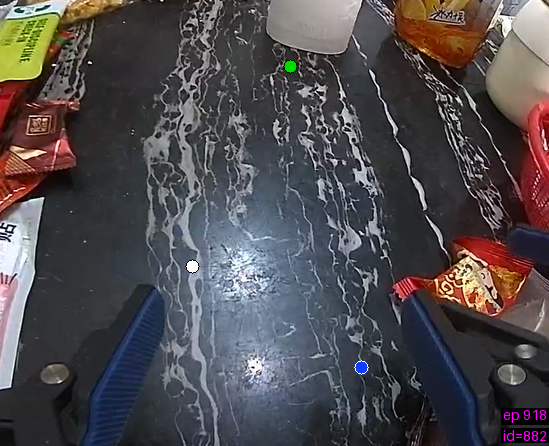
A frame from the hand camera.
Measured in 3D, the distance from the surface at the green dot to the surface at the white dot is 19 cm.
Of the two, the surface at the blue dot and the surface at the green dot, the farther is the surface at the green dot.
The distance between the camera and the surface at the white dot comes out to 20 cm.
